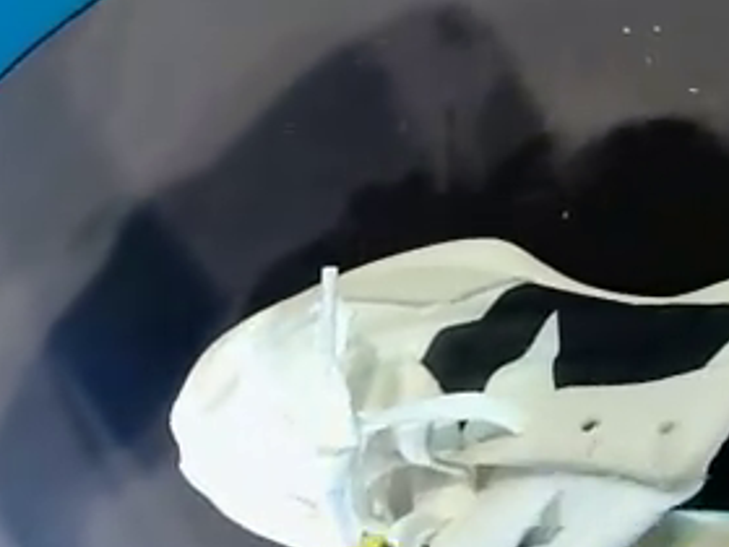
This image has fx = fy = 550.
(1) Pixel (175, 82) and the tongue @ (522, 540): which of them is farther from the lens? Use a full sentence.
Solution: Of pixel (175, 82) and the tongue @ (522, 540), the more remote from the camera is pixel (175, 82).
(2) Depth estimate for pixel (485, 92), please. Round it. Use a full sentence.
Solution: Pixel (485, 92) has a depth from the camera of 19 cm.
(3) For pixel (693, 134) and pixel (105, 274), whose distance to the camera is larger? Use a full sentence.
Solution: Given pixel (693, 134) and pixel (105, 274), the farther one from the lens is pixel (105, 274).
